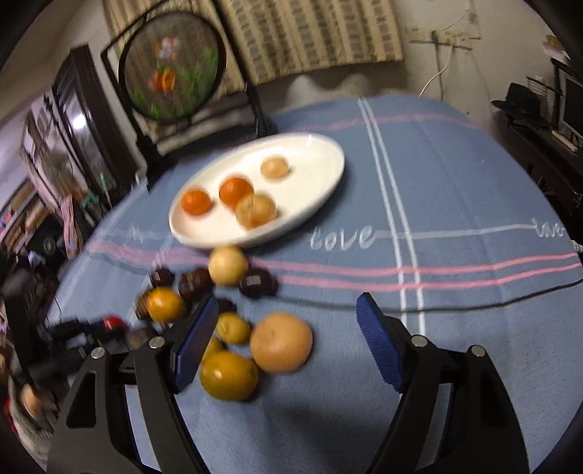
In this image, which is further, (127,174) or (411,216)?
(127,174)

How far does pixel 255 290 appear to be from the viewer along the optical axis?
0.606ft

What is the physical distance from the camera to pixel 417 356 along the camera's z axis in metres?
0.062

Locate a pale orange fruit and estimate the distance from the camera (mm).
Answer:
(281,341), 133 mm

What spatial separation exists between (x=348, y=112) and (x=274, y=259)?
387mm

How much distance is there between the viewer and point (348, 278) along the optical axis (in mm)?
178

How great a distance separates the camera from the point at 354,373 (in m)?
0.124

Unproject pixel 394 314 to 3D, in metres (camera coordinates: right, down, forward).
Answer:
(0.076, 0.055, 0.142)

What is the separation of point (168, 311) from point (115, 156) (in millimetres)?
1624

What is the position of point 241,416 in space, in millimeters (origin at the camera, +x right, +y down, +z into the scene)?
(-34, 127, 120)

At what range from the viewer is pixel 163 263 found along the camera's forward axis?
27.2 cm

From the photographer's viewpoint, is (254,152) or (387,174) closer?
(387,174)

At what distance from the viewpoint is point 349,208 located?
234 millimetres

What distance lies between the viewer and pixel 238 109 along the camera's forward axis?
1.366 feet

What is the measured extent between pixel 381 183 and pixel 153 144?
576mm

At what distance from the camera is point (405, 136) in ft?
0.957

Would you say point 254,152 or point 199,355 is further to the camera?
point 254,152

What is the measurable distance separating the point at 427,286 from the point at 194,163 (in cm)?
56.3
